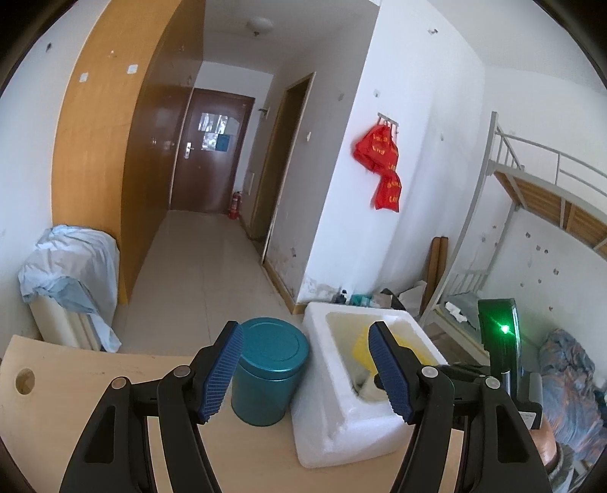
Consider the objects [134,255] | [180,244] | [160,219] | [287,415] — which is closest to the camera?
[287,415]

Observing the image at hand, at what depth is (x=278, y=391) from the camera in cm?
23.5

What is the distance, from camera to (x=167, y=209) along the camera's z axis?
3.072m

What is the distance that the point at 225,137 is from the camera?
308.3 cm

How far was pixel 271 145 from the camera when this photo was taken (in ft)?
7.947

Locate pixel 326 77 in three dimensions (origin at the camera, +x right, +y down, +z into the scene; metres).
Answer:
(0.175, -1.511, 1.444)

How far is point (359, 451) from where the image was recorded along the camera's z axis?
0.191m

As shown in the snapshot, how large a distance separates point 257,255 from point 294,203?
37.92 inches

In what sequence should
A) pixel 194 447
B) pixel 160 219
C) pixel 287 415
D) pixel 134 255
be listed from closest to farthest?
pixel 194 447
pixel 287 415
pixel 134 255
pixel 160 219

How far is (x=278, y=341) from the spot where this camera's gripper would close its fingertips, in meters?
0.135

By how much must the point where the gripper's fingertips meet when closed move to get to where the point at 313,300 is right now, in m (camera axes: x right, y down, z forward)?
(0.070, 0.252, 1.666)

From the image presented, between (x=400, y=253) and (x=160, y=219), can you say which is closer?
(x=400, y=253)

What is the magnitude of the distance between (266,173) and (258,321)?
2.568 meters

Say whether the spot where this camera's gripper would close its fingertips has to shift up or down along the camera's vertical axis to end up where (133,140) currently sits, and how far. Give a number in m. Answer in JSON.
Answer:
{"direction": "up", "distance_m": 0.764}

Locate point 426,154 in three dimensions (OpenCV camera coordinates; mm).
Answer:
(996, -896, 1570)

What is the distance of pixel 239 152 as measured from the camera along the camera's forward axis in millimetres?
3283

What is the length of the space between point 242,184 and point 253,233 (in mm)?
1195

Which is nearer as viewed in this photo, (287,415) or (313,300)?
(287,415)

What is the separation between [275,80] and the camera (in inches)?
103.32

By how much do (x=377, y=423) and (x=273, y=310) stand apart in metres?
1.646

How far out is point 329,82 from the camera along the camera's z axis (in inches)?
55.19

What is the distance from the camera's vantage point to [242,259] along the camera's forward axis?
2394 millimetres

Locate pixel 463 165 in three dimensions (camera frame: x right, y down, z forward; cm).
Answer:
(161.3, -100.0, 181.0)

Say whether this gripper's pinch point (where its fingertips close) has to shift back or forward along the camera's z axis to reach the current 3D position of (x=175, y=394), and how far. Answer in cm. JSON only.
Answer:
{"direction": "back", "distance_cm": 6.9}

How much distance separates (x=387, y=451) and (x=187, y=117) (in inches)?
155.35

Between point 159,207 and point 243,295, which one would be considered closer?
point 243,295

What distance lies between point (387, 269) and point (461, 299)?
28.77 inches
